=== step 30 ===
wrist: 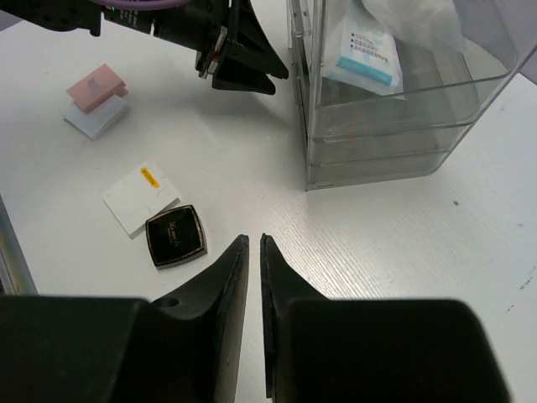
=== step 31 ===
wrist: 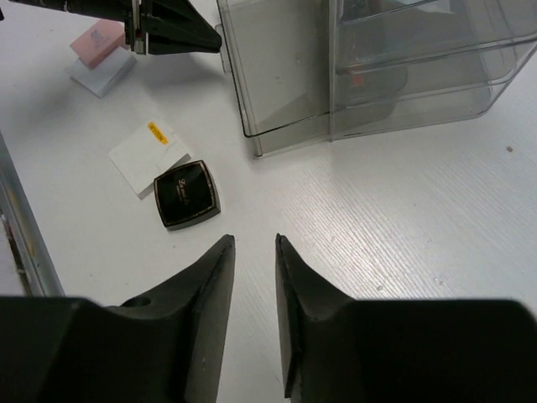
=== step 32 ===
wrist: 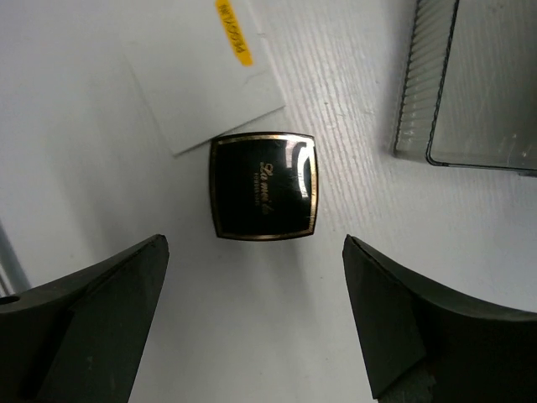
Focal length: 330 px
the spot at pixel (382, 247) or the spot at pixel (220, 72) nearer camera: The spot at pixel (220, 72).
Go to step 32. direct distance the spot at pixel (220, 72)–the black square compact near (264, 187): 73 mm.
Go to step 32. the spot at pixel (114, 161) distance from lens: 213 mm.
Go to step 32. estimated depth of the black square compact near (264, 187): 199 mm.
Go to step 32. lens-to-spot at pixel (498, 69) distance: 206 mm.
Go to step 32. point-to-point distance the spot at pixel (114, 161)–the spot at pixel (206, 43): 94 mm.
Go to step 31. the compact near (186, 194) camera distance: 359 mm.
